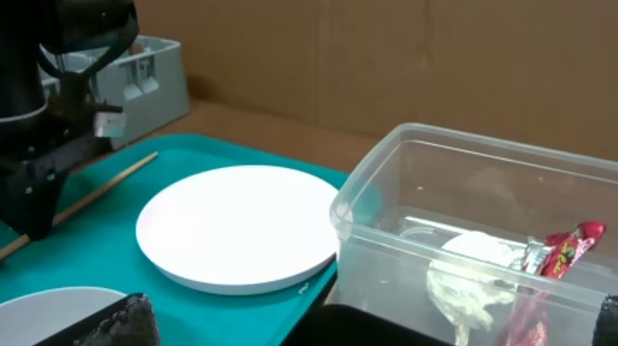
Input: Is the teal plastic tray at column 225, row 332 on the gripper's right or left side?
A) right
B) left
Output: B
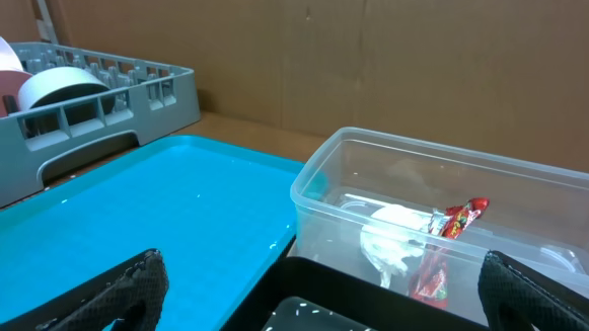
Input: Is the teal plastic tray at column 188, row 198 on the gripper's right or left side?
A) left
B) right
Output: A
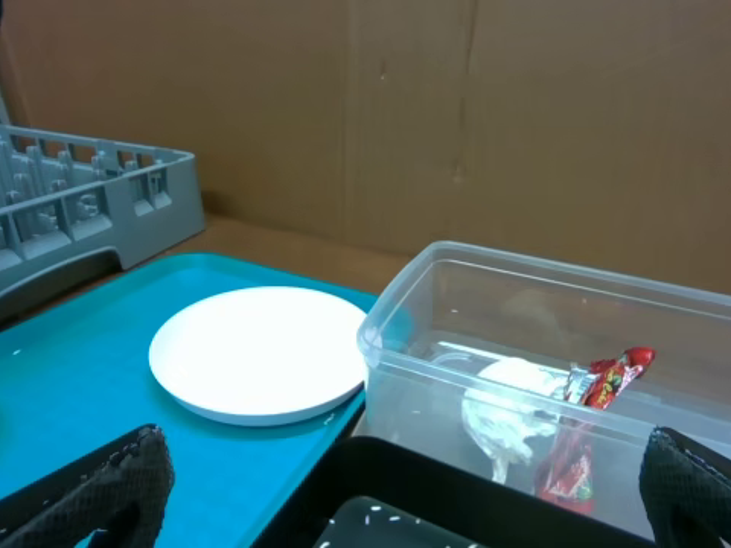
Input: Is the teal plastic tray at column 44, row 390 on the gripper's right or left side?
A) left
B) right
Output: A
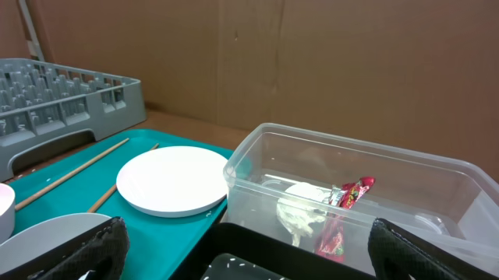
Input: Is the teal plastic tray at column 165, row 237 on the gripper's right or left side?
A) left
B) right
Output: A
